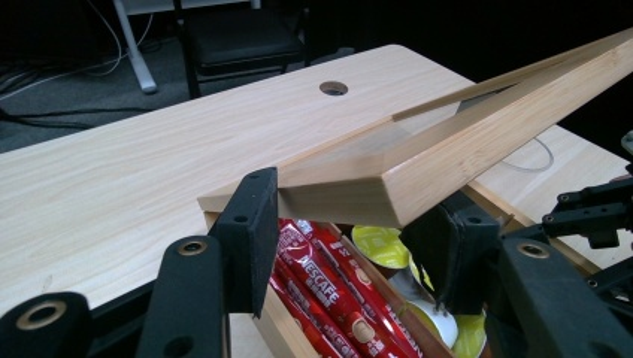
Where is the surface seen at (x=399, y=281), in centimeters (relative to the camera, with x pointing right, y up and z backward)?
(6.5, -8.1, -25.5)

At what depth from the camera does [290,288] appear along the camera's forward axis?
227 mm

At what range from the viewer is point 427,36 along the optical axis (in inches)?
51.20

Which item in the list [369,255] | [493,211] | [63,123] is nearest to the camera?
[369,255]

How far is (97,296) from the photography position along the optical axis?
11.04 inches

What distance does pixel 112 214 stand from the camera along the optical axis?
342 mm

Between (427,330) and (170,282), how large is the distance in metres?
0.193

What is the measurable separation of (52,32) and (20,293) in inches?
64.60

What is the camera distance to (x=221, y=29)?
1199 millimetres

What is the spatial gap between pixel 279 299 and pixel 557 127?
0.534 m

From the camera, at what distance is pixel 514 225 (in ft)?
0.924

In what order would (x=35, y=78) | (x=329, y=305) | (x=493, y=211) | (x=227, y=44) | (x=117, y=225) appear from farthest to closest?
(x=35, y=78)
(x=227, y=44)
(x=117, y=225)
(x=493, y=211)
(x=329, y=305)

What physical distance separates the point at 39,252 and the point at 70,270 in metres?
0.041

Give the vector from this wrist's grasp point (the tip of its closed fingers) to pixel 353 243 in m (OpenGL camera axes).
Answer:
(0.018, -0.042, -0.136)

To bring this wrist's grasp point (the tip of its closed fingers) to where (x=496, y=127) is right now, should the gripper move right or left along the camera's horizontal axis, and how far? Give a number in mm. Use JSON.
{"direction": "right", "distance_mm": 42}

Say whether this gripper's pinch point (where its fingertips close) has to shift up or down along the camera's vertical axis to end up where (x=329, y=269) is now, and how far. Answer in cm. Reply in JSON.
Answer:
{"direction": "down", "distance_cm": 5.6}

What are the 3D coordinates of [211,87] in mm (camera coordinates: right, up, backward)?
(-542, 473, -1662)

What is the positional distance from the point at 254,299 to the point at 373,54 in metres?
0.672

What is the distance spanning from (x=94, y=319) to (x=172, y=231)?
293 mm

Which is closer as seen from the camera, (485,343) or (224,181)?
(485,343)

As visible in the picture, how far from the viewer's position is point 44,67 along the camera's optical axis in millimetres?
1715

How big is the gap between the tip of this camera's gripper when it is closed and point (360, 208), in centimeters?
3.0

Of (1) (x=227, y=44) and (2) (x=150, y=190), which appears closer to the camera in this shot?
(2) (x=150, y=190)

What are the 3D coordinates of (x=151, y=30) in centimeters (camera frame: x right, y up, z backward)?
(-103.4, 93.1, -201.4)

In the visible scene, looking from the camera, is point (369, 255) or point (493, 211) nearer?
point (369, 255)

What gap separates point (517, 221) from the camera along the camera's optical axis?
27.9 centimetres

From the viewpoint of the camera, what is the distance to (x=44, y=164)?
0.384 m
